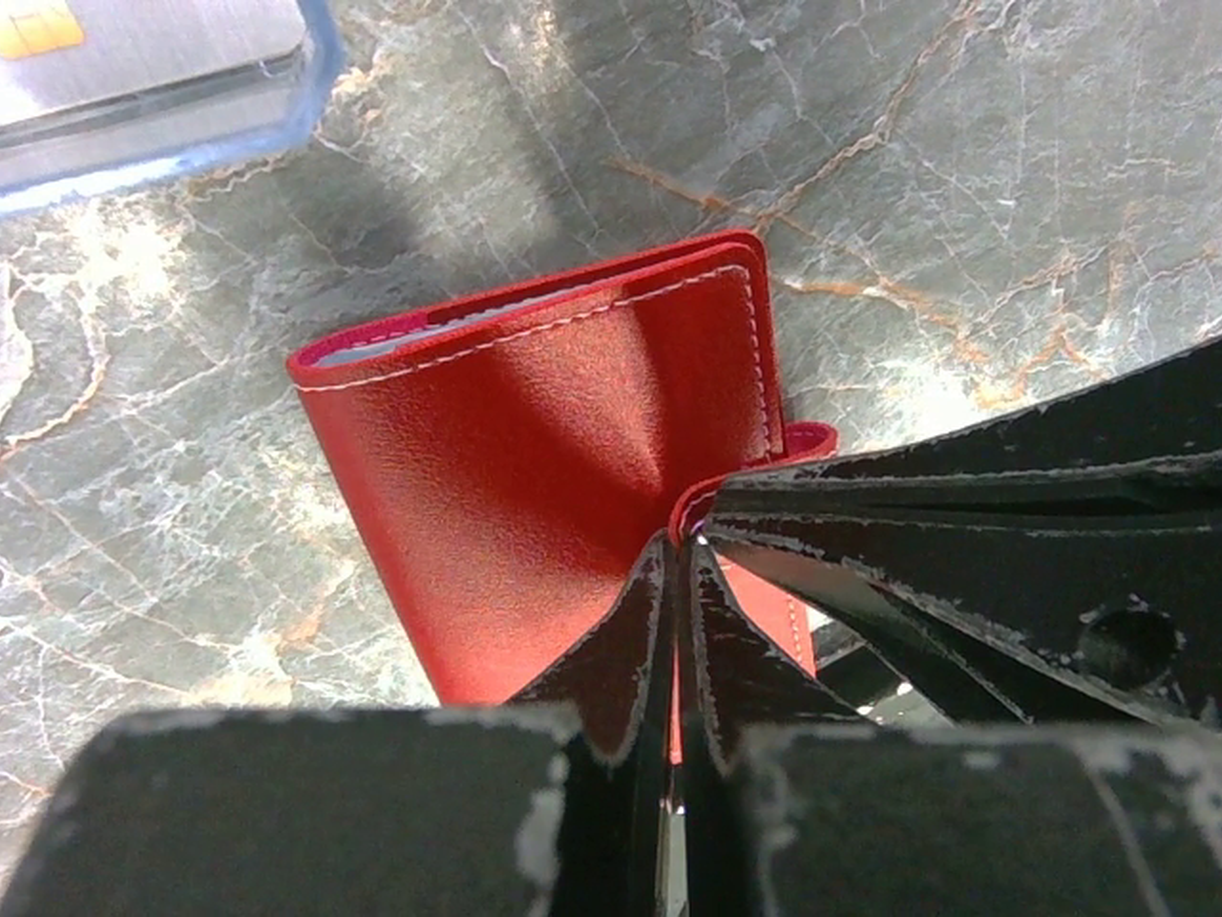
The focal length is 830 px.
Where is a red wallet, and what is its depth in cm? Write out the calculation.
Location: (537, 411)
Endpoints: (362, 541), (774, 363)
Apparent size = sqrt((774 - 362)^2 + (541 - 363)^2) = 449 px
True size: about 7.6 cm
Distance from the camera = focal length * true size / apparent size = 830 * 7.6 / 449 = 14.0 cm
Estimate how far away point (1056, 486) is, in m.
0.091
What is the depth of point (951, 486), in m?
0.102
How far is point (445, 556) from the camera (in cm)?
13.9
